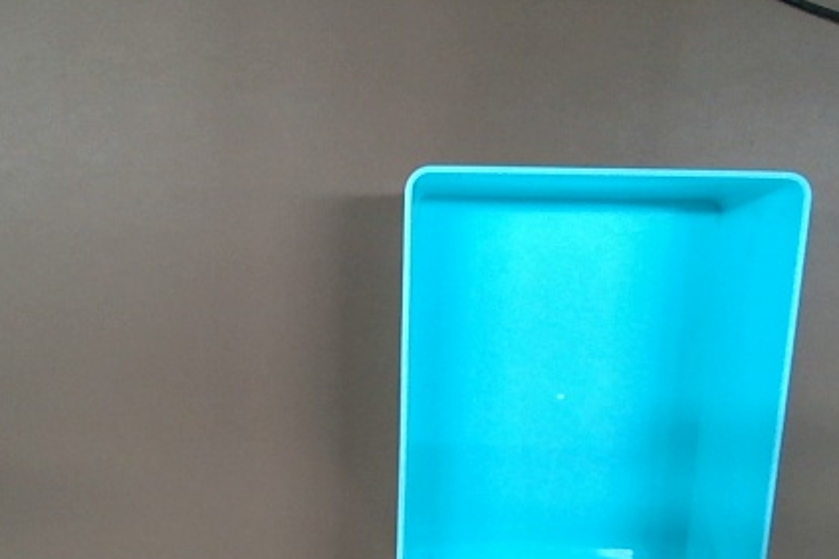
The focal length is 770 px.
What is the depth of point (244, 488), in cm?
60.0
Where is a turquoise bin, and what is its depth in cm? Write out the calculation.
Pixel: (599, 316)
Opposite edges: (402, 410), (783, 419)
Span in pixels = sqrt((783 - 402)**2 + (419 - 410)**2) = 381 px
Physical span ~ 25.7 cm
Distance = focal length * physical span / span in pixels = 770 * 25.7 / 381 = 51.9 cm
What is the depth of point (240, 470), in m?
0.60
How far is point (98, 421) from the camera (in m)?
0.59
